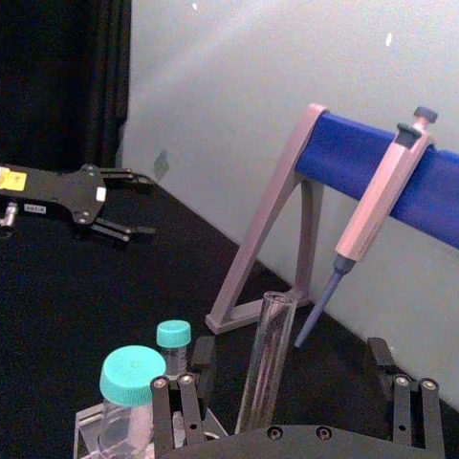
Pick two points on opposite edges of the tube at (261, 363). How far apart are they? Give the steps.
Actual size ≈ 1.8 cm
Endpoints: (250, 361), (283, 368)
Size in pixels = √((283 - 250)² + (368 - 361)²) = 34 px
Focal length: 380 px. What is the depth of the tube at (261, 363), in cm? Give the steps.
Distance = focal length · actual size / size in pixels = 380 · 1.8 / 34 = 20.1 cm
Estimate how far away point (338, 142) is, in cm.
37.4
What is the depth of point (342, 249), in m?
0.318
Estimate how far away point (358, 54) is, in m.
0.471
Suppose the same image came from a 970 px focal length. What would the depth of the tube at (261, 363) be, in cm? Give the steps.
Distance = focal length · actual size / size in pixels = 970 · 1.8 / 34 = 51.4 cm
